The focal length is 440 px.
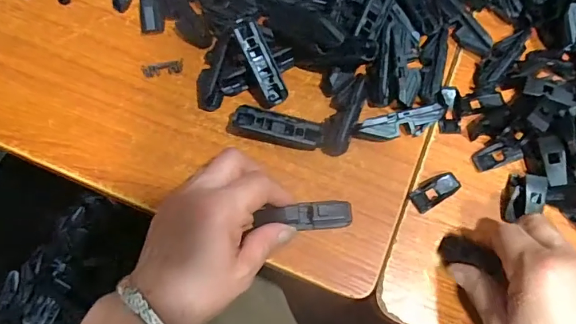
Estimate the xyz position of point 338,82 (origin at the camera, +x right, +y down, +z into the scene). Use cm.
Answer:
(4.3, -6.8, 37.3)

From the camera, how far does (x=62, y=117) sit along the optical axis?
14.89 inches

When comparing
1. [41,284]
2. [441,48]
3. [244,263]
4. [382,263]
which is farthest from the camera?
[41,284]

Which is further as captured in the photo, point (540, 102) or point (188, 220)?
point (540, 102)

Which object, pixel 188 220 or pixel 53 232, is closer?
pixel 188 220

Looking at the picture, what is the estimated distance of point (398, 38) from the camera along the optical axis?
37.7 cm

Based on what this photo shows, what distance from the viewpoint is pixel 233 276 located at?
0.284m

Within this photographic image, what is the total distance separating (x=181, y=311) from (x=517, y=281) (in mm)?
203

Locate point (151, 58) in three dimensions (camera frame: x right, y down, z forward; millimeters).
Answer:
(-125, -95, 402)

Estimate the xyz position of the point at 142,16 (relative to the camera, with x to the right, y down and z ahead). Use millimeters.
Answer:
(-135, -135, 407)

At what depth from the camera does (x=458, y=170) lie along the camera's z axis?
366mm

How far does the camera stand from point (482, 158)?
1.224 feet

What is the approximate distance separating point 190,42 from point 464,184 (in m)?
0.271

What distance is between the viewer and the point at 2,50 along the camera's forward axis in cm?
40.4

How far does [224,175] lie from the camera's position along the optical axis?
309 millimetres

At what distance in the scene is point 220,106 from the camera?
38.5cm

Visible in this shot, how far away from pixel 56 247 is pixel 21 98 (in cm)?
55.1

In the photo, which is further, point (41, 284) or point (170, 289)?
point (41, 284)

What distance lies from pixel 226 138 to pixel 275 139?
45 millimetres

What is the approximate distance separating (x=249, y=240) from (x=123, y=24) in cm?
24.7

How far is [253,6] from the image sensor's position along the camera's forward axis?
0.397m

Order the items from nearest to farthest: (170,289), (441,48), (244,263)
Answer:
1. (170,289)
2. (244,263)
3. (441,48)

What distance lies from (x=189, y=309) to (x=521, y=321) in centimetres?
19.7
